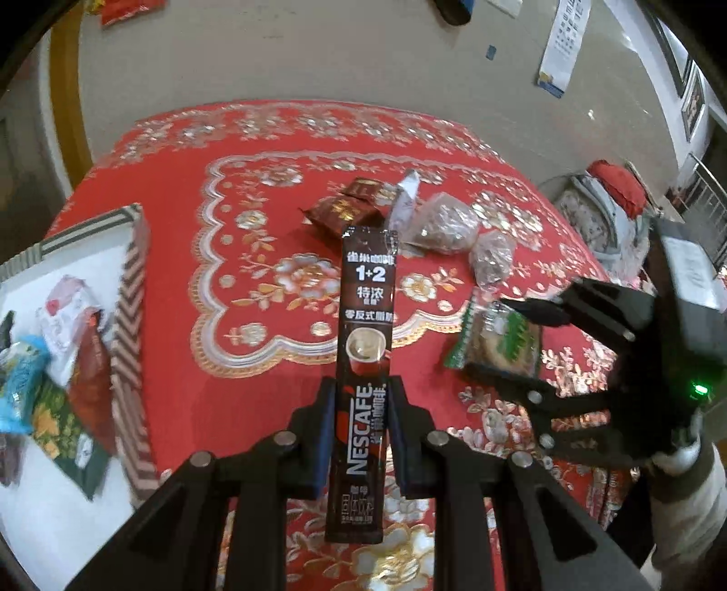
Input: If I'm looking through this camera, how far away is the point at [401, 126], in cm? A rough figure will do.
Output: Its depth is about 47 centimeters.
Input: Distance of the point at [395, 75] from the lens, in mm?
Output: About 487 millimeters from the camera.
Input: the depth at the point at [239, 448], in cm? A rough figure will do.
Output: 13 centimeters or so.
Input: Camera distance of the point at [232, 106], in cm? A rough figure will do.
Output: It's roughly 40 centimeters from the lens.
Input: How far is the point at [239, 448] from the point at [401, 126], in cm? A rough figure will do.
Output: Roughly 59 centimeters in a straight line.
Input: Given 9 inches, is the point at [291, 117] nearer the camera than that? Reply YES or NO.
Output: NO
